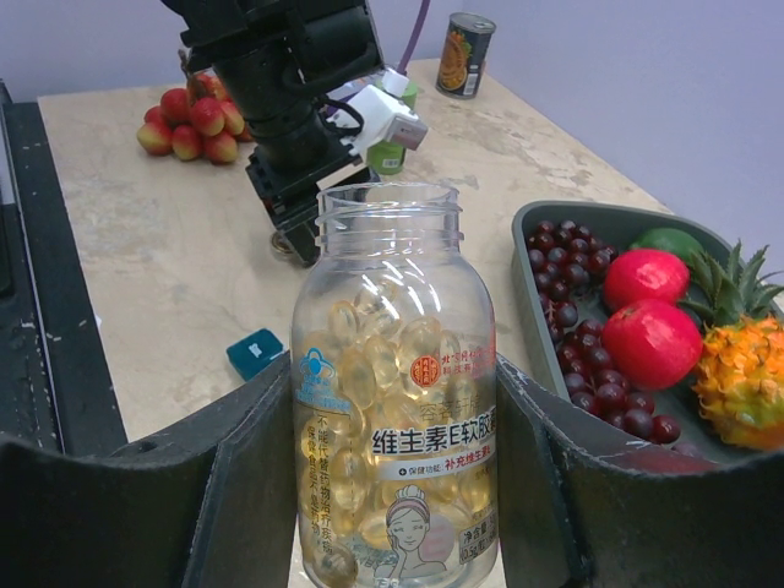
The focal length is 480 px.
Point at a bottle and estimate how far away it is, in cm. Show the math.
Location: (393, 325)
Edge pixels: (292, 387), (493, 384)
Size in pixels = √((493 - 292)² + (387 - 384)²) = 201 px
Physical size ≈ 4.5 cm
Depth = focal length × physical size / size in pixels = 480 × 4.5 / 201 = 10.7 cm
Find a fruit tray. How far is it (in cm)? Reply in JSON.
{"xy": [616, 226], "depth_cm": 54.7}
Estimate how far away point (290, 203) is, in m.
0.41
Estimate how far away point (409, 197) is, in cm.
10.6
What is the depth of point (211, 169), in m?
0.57
